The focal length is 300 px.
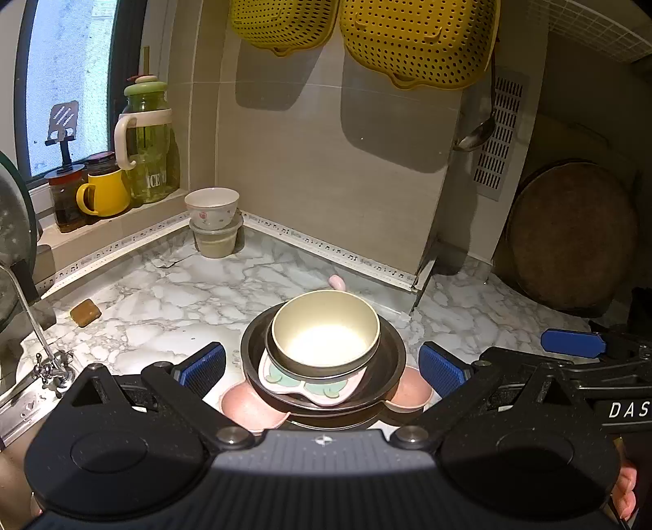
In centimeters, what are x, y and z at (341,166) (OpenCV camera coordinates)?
(3.2, -18.0, 50.1)

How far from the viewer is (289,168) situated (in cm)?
55.3

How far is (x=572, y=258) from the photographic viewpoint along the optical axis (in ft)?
1.799

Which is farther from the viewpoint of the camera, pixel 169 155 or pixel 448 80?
pixel 169 155

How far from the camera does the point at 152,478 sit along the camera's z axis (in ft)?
0.135

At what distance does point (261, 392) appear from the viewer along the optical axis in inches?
11.57

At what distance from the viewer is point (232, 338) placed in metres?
0.444

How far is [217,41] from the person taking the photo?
1.546 feet

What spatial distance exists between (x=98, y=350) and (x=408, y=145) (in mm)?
571

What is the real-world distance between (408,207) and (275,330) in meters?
0.294

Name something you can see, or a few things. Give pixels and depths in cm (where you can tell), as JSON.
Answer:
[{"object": "small pastel plate", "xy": [309, 385], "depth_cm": 28.0}, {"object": "tap", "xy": [60, 372]}, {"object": "yellow mug", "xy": [104, 198], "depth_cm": 43.8}, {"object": "cream bowl", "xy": [326, 328], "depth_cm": 36.6}, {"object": "pink dish", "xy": [244, 405], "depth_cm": 30.9}, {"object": "green jar", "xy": [149, 162], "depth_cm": 49.6}]

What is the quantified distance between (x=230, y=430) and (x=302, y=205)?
541mm

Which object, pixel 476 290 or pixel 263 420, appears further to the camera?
pixel 476 290

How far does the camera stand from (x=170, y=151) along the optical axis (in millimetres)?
571

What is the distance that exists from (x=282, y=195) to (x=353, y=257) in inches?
7.23

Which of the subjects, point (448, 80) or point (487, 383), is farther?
point (448, 80)

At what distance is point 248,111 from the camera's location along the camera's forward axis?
21.23 inches

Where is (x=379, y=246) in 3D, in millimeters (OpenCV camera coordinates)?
(100, -45, 532)
